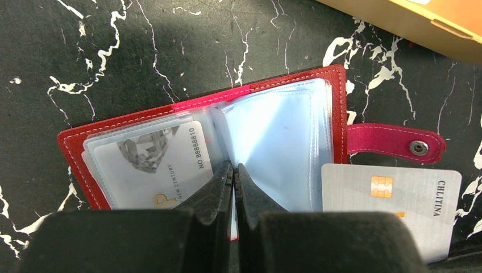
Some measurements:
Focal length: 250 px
viewer distance to the white credit card at <410, 193>: 0.11 m
the white credit card at <410, 193> left or right of hand: right
